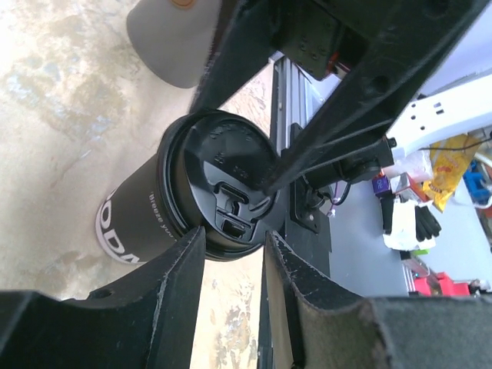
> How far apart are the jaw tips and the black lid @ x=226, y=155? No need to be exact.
5 cm
